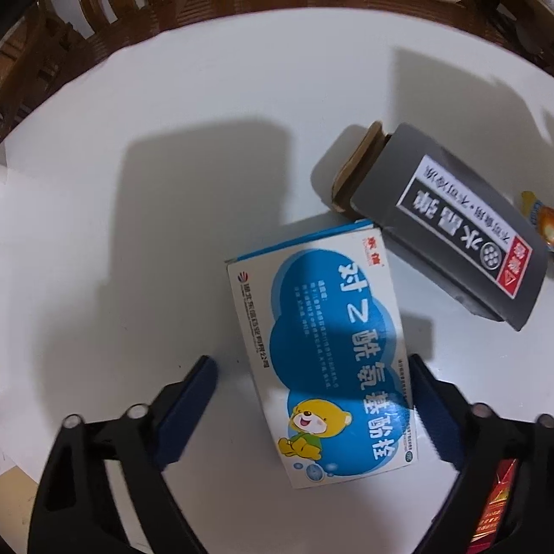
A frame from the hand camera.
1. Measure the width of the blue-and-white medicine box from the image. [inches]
2.3 inches.
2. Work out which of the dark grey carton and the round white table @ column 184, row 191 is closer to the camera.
The dark grey carton.
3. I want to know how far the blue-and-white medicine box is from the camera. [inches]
3.6 inches.
